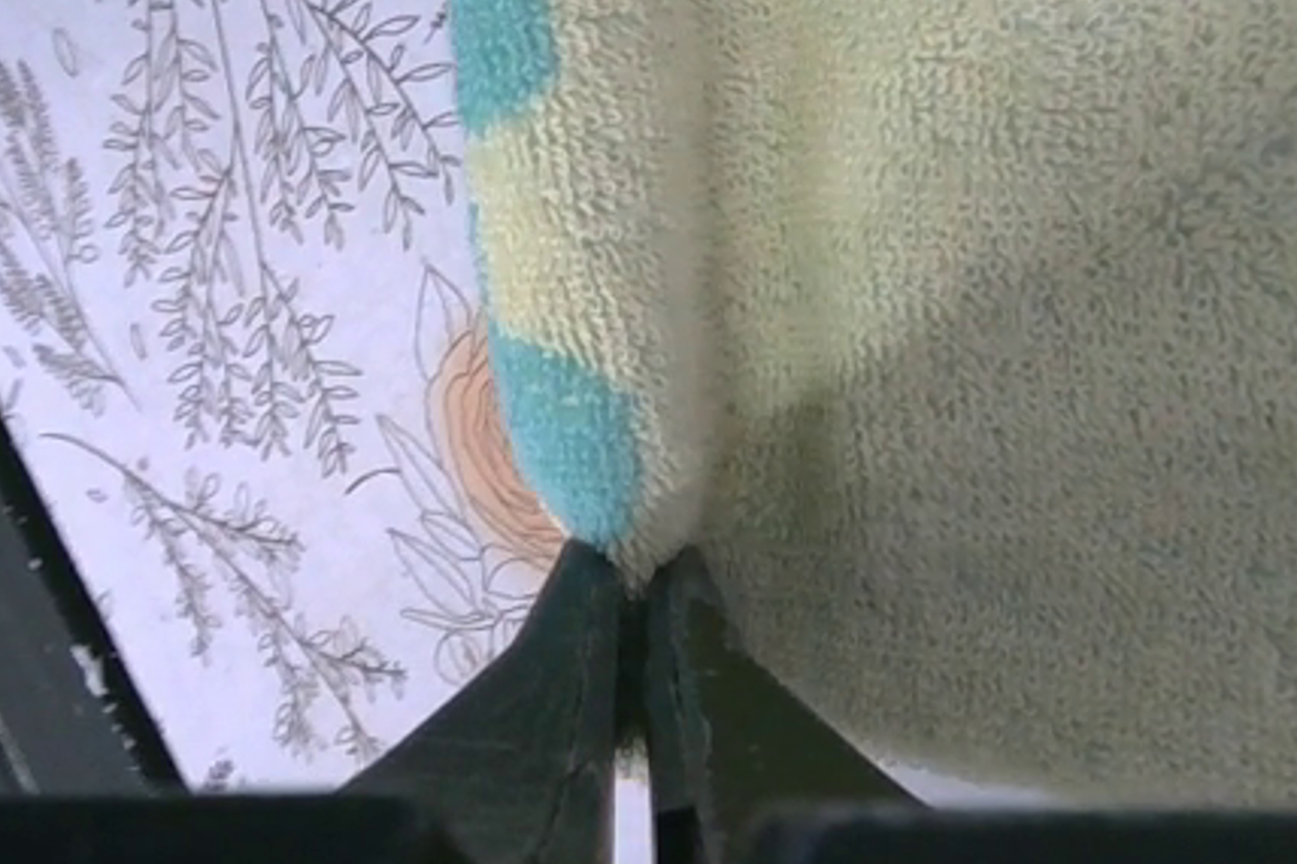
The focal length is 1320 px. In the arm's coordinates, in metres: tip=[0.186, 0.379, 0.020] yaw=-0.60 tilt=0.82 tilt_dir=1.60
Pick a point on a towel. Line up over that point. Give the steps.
Towel: pixel (1192, 77)
Spot straight below the gripper: (666, 546)
Gap right in the picture ~ 0.053 m
Gap up in the picture ~ 0.053 m
Picture right, in the arm's axes = (cos(yaw), sin(yaw)) = (cos(-0.60), sin(-0.60)) = (0.825, -0.565)
Picture up, in the arm's axes = (-sin(yaw), cos(yaw)) = (0.565, 0.825)
Move = gap right * picture right + gap up * picture up = 0.053 * (0.825, -0.565) + 0.053 * (0.565, 0.825) = (0.074, 0.014) m
Goal = tip + move = (0.186, 0.379) + (0.074, 0.014) = (0.260, 0.393) m
Length of the move = sqrt(0.074**2 + 0.014**2) = 0.075 m
Lined up already (within 0.02 m)? 0.075 >= 0.02, so no
